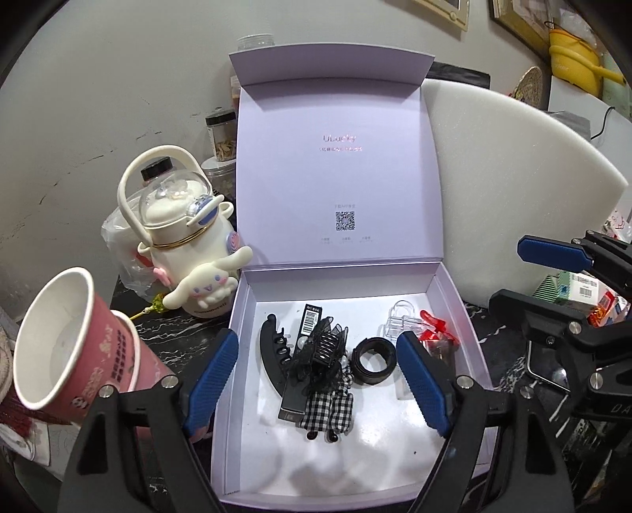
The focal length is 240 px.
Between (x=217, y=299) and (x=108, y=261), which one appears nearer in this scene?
(x=217, y=299)

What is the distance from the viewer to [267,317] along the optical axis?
26.0cm

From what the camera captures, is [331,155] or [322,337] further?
[331,155]

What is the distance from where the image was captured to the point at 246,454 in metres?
0.165

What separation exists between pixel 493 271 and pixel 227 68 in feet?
1.612

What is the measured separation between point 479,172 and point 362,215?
140 mm

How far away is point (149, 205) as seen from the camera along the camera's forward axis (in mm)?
179

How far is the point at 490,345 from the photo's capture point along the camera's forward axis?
0.227 meters

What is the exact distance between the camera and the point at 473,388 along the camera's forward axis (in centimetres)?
6.5

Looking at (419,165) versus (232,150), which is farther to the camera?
(232,150)

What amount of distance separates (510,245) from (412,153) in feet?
0.499

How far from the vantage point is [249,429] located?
0.599 ft

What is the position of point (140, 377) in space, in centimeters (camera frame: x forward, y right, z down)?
(9.8, -9.7, 6.1)

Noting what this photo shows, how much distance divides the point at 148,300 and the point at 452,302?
384 millimetres

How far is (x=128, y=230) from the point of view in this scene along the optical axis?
205mm

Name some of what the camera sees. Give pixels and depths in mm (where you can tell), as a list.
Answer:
- white foam board (514,177): 167 mm
- black ring (373,361)
- curved black clip (269,355): 221 mm
- dark case (437,336): 210 mm
- white cartoon-dog kettle (186,244): 194 mm
- open lilac box (236,377)

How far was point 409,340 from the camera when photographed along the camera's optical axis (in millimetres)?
103

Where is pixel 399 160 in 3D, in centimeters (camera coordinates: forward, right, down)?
(23.2, 9.1, -11.5)
